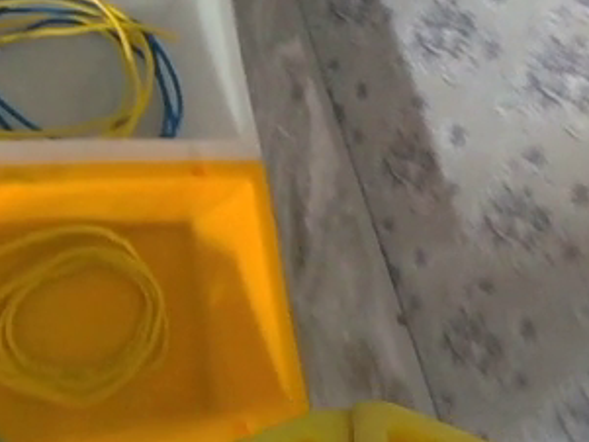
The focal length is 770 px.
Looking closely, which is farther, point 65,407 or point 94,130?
point 94,130

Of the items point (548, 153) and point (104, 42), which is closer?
point (548, 153)

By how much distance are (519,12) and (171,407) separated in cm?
26.9

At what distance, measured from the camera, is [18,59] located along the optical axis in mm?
388

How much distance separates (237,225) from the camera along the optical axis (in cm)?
37.0

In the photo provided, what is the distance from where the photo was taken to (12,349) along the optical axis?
355 millimetres

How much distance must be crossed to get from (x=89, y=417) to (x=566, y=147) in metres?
0.27

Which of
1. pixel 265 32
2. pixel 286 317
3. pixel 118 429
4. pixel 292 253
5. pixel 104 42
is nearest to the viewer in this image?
pixel 286 317

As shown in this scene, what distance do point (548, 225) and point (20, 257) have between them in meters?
0.27

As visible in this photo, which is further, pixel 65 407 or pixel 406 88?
pixel 406 88

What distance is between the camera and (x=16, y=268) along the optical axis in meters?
0.37

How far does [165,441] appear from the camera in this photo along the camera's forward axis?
31.0cm

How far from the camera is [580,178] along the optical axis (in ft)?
1.24

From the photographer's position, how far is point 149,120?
1.277ft

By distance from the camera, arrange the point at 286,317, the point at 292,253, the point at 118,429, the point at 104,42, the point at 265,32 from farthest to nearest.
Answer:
the point at 265,32 > the point at 292,253 > the point at 104,42 > the point at 118,429 > the point at 286,317

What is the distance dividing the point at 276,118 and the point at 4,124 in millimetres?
166

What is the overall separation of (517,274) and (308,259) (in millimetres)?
122

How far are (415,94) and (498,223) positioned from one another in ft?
0.31

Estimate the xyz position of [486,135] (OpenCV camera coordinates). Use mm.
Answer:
(108, -48, 421)

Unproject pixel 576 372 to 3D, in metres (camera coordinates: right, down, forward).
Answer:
(0.149, 0.080, 0.403)

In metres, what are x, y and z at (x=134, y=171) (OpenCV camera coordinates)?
(-0.068, -0.022, 0.332)

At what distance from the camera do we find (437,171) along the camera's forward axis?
458mm

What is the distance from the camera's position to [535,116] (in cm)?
39.2
